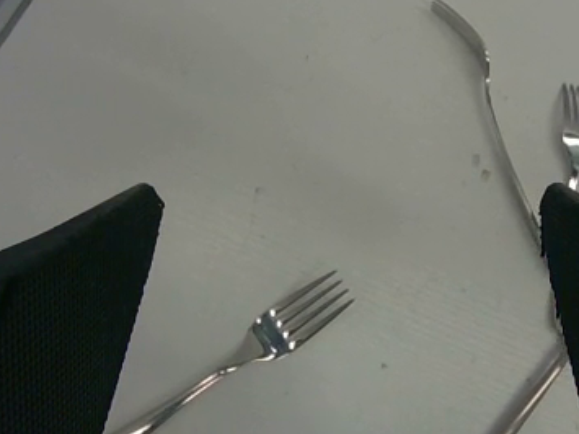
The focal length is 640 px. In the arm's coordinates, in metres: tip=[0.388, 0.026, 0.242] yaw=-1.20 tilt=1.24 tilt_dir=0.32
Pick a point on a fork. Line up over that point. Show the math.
Fork: pixel (286, 328)
Where the gripper would land: (294, 323)
Offset right in the picture ≈ -0.004 m
Offset up in the picture ≈ -0.003 m
Picture right, in the arm's axes = (cos(yaw), sin(yaw)) = (cos(-1.20), sin(-1.20)) = (0.362, -0.932)
Picture up, in the arm's axes = (-sin(yaw), cos(yaw)) = (0.932, 0.362)
Move = offset right * picture right + offset up * picture up = -0.004 * (0.362, -0.932) + (-0.003) * (0.932, 0.362) = (-0.004, 0.003) m
New position = tip + move = (0.388, 0.026) + (-0.004, 0.003) = (0.384, 0.029) m
Length of the move = sqrt((-0.004)^2 + 0.003^2) = 0.005 m
Lined up already (within 0.02 m)? 0.005 < 0.02, so yes
